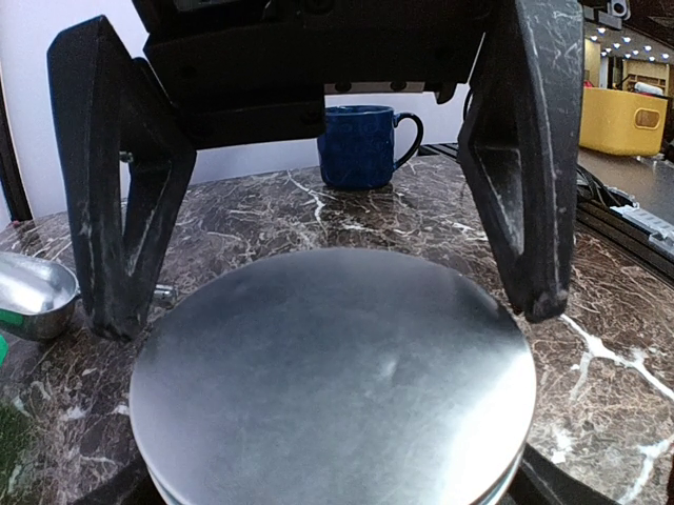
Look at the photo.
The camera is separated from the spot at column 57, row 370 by 0.159 metres.
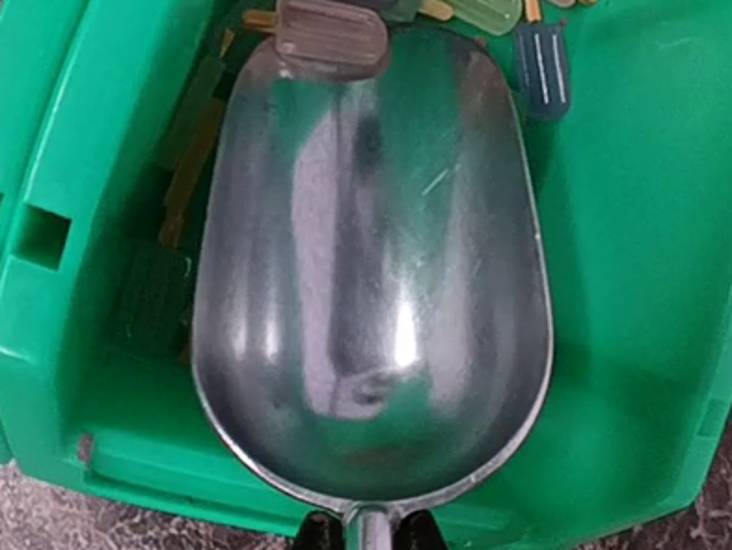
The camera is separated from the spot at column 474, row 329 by 0.103 metres.
